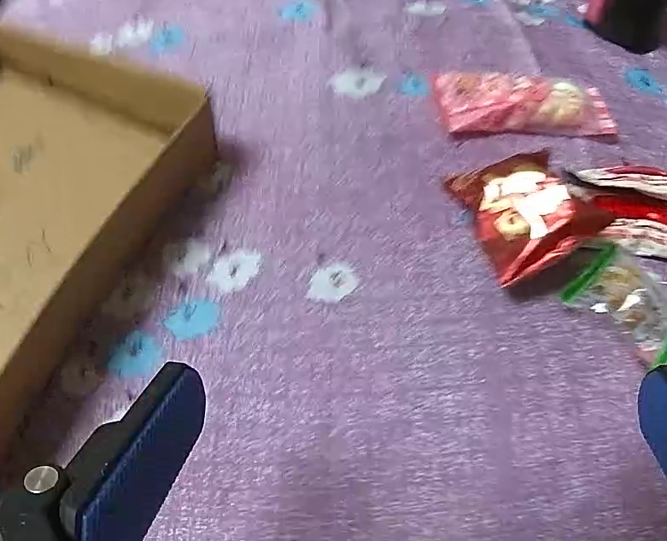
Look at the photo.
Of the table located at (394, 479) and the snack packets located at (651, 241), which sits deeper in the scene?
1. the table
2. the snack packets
2.
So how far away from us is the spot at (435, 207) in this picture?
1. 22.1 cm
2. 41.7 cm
1.
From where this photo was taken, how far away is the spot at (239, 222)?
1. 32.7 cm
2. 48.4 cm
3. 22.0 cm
3.
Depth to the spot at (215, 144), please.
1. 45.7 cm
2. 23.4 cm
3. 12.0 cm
2.
